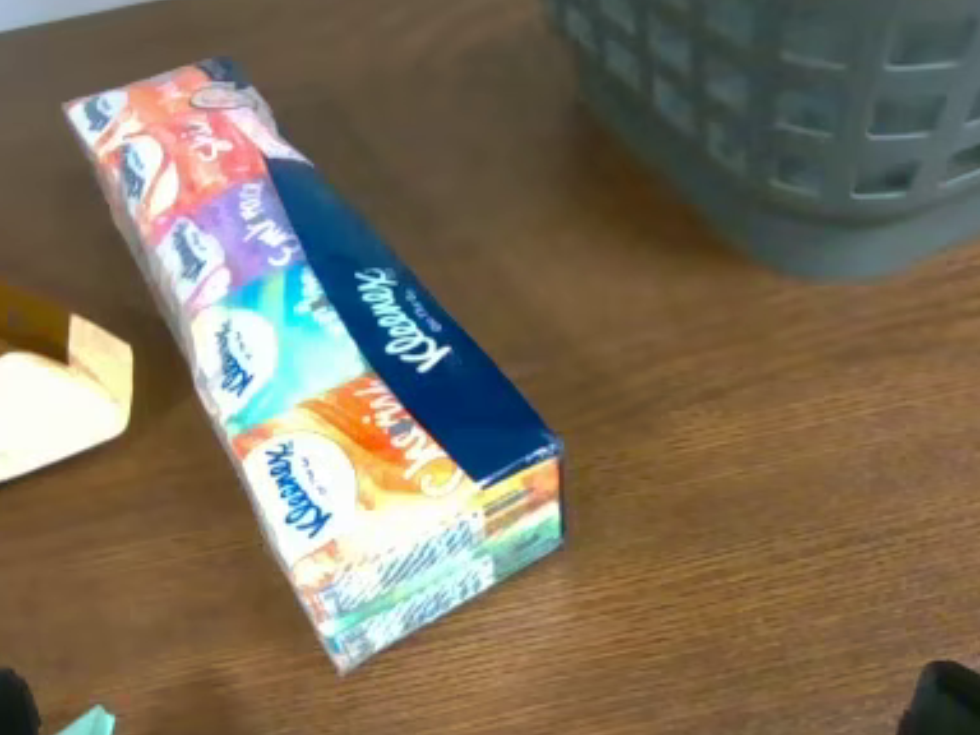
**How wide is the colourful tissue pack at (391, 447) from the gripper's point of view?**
Something like 69 mm.

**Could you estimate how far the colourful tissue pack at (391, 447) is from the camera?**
It's roughly 207 mm from the lens.

